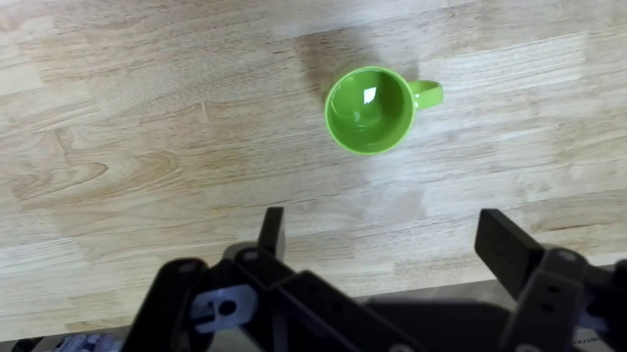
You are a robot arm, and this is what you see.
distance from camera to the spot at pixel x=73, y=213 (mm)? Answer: Approximately 502 millimetres.
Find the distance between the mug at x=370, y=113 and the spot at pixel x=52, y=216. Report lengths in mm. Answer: It's about 461 millimetres.
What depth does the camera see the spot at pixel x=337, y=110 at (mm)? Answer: 428 millimetres or so.
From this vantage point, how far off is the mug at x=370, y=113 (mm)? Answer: That's 429 millimetres.
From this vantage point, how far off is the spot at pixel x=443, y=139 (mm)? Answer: The spot at pixel x=443, y=139 sits about 445 millimetres away.
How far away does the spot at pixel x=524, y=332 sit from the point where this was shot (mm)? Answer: 75 millimetres, roughly.
